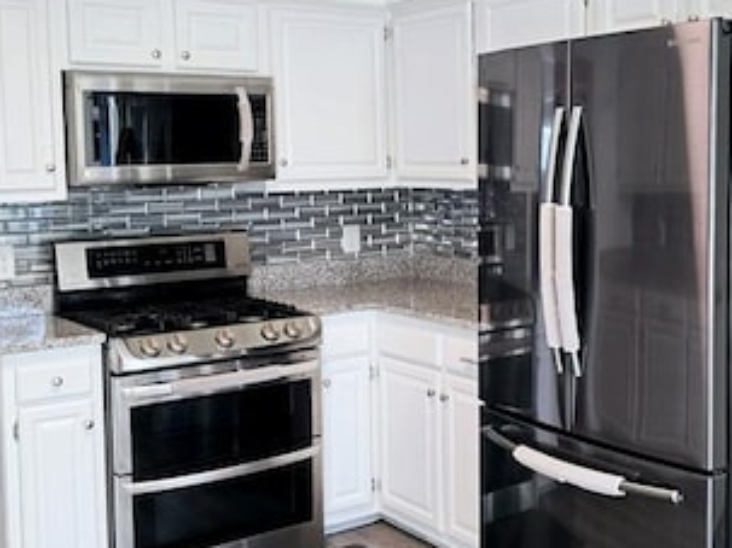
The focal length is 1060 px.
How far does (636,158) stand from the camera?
2569 millimetres

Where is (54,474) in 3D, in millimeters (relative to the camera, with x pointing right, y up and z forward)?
(-987, -637, 3496)

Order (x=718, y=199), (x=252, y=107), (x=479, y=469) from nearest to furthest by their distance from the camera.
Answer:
(x=718, y=199), (x=479, y=469), (x=252, y=107)

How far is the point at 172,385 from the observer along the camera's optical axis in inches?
141

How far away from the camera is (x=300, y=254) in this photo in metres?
4.65

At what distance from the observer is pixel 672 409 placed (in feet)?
8.32

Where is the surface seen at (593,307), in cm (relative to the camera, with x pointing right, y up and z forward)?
(59, -9, 273)

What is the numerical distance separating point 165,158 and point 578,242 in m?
1.73

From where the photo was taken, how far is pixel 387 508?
422 centimetres

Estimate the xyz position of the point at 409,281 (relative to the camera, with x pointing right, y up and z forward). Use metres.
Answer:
(0.20, -0.03, 4.87)

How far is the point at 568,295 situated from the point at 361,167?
181cm

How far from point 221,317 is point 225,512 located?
68cm

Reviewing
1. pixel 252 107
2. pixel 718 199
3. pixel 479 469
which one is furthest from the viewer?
pixel 252 107

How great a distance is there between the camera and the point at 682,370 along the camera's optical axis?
2.50 m

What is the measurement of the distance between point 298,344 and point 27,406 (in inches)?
36.7

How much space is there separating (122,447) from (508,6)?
2017 mm

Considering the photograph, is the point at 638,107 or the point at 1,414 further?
the point at 1,414

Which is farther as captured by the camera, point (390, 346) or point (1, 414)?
point (390, 346)

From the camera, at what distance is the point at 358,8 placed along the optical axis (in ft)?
14.3

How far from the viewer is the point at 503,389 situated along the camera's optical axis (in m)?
3.11

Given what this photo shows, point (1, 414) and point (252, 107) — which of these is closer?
point (1, 414)

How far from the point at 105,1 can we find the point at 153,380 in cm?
134

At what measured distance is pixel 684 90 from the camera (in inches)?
95.6
